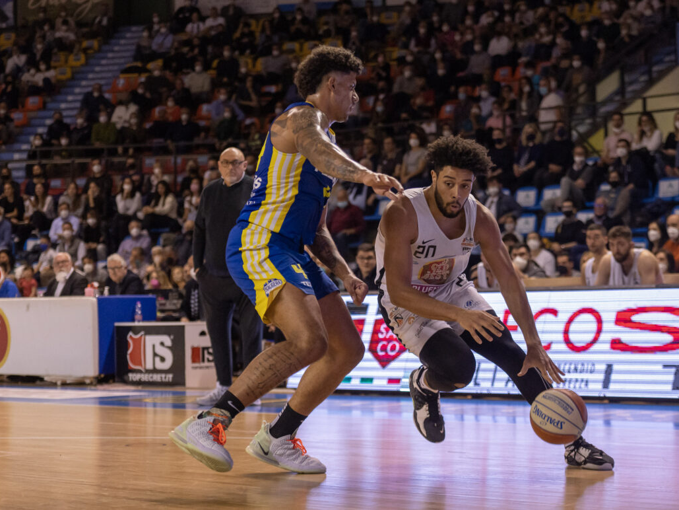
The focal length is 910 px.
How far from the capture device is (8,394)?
31.2ft

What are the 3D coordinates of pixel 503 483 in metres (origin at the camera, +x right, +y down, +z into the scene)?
(0.70, 0.97, 3.86)

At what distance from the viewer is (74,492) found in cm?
368

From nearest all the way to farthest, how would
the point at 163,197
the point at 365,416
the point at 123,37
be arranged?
1. the point at 365,416
2. the point at 163,197
3. the point at 123,37

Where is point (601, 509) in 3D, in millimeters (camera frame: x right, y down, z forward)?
(930, 901, 3239)

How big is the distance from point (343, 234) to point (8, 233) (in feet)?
24.4

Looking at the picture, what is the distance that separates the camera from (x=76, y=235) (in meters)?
16.5

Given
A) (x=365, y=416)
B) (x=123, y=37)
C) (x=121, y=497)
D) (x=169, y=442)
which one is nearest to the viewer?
(x=121, y=497)

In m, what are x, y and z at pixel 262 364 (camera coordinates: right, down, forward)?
(-0.34, 0.48, 4.01)

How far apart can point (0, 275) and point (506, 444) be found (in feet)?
28.4

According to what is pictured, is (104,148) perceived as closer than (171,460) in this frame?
No

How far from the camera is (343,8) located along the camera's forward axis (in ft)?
65.4

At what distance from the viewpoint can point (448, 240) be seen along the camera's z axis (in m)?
4.57

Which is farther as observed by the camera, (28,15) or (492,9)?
(28,15)

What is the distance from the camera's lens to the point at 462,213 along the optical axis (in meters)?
4.56

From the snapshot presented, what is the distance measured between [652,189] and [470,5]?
6842mm

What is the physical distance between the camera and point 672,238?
1061 centimetres

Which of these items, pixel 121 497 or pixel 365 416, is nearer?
pixel 121 497

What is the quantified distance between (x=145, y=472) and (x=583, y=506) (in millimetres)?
2015

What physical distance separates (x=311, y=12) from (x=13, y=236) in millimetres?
8258

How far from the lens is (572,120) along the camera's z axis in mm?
14059

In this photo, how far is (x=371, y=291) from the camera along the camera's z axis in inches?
375

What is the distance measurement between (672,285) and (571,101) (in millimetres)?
7731
